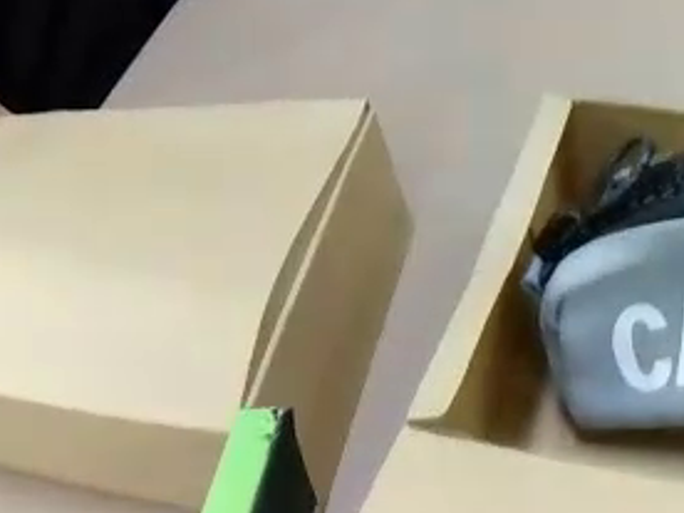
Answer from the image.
Query: Please verify whether the lens is less than 20cm from pixel [467, 422]. Reply YES or NO.
Result: NO
Query: is pixel [18, 301] behind pixel [199, 63] depth-wise
Reply YES or NO.
Result: NO
Query: Please estimate how far pixel [58, 412] lies from pixel [556, 236]. In centimeters, please.
Result: 21.2
